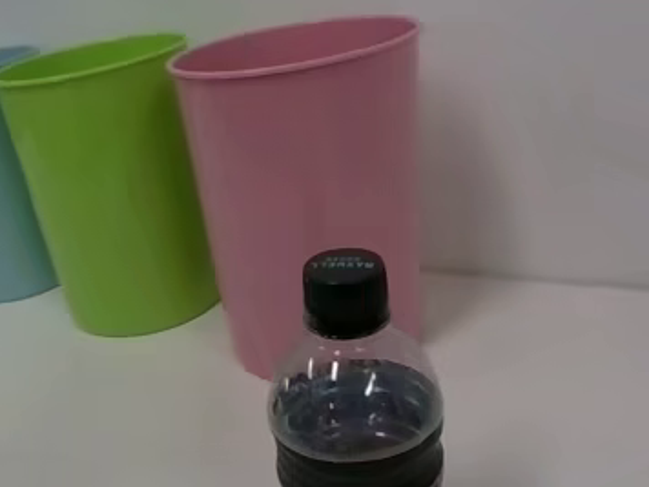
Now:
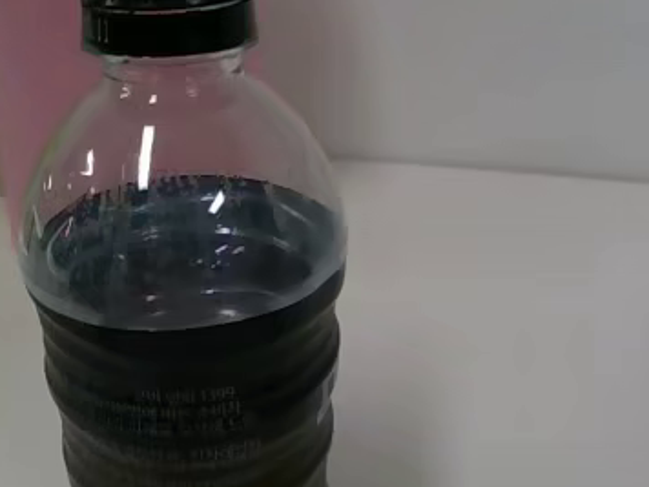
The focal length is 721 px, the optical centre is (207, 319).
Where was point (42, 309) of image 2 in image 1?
[280, 444]
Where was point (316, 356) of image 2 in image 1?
[426, 472]
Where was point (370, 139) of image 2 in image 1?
[513, 259]
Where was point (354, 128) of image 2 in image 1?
[498, 250]
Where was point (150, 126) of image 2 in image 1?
[336, 362]
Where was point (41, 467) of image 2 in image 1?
out of view
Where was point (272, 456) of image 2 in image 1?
out of view
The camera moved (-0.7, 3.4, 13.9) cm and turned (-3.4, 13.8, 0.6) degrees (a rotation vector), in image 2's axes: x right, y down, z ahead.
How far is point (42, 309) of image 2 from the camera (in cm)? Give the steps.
Match in image 1: (280, 444)
Lens distortion: small
With the camera's turn undone = (280, 444) rotated by (3.4, -13.8, -0.6) degrees = (107, 401)
Parallax in y = 401 - 309 = 92 px
Pixels from centre = 401 - 319 = 82 px
Depth = (focal length * move down - pixels from centre * move ahead) / parallax = (721 * 3.4 - 82 * 13.9) / 92 = (2451.4 - 1139.8) / 92 = 1311.6 / 92 = 14.3 cm
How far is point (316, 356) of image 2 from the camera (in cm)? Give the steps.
Match in image 1: (426, 472)
Lens distortion: small
With the camera's turn undone = (426, 472) rotated by (3.4, -13.8, -0.6) degrees = (246, 421)
Parallax in x = 246 - 316 = -70 px
Pixels from centre = 246 - 207 = 39 px
Depth = (focal length * move right - pixels from centre * move ahead) / parallax = (721 * (-0.7) - 39 * 13.9) / (-70) = (-504.7 - 542.1) / (-70) = -1046.8 / (-70) = 15.0 cm
